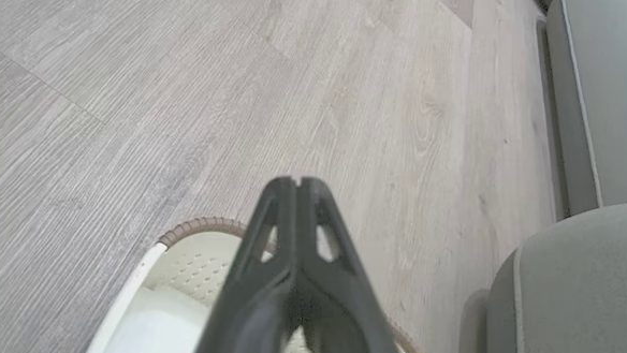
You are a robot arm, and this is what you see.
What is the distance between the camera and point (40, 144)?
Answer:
Approximately 53.5cm
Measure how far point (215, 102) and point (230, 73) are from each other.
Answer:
Approximately 6.6cm
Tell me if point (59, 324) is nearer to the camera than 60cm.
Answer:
Yep
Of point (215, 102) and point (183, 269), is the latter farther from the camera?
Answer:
Nope
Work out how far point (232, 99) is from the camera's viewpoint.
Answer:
Approximately 72.6cm
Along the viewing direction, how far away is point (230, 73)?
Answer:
Approximately 74.7cm
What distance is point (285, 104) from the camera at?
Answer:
Approximately 78.7cm
